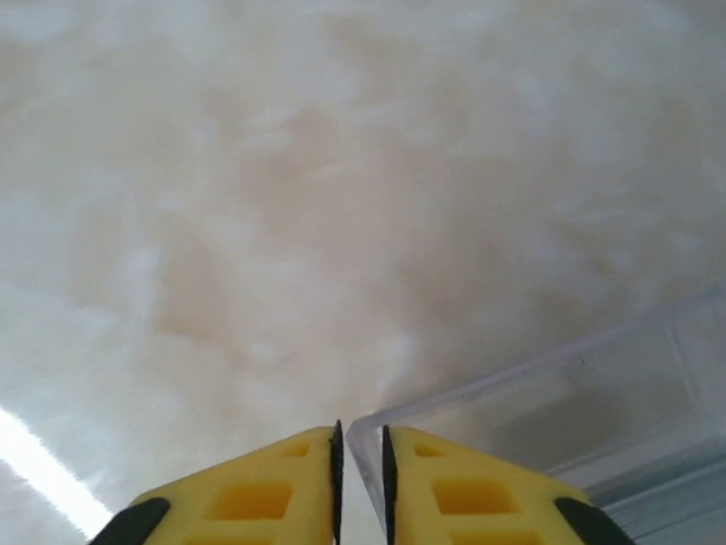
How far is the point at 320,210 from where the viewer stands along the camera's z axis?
14.9 cm

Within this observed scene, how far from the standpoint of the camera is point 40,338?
14.6 centimetres

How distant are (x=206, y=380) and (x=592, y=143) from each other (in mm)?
147

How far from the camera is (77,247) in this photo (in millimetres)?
146

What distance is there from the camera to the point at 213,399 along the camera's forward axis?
5.81 inches

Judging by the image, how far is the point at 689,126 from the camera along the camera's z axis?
0.15m

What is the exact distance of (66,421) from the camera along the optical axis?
14.6 centimetres

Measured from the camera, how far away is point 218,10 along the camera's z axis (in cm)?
14.8

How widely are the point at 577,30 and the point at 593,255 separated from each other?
74 millimetres

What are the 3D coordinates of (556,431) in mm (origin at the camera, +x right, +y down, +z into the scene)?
(63, 52, 151)

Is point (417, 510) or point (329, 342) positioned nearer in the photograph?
point (417, 510)

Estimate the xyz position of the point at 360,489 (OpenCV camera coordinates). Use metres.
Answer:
(-0.001, 0.070, 0.149)

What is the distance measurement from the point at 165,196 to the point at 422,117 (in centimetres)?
8.6

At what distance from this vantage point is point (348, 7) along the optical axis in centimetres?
15.0

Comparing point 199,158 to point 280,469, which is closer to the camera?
point 280,469

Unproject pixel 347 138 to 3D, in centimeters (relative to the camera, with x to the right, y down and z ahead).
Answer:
(-0.5, -4.3, 15.0)

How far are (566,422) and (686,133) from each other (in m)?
0.10

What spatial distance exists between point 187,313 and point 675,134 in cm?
17.0

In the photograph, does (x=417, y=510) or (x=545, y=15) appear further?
(x=545, y=15)

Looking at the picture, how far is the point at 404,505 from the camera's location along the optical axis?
0.209ft

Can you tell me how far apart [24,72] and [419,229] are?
135mm
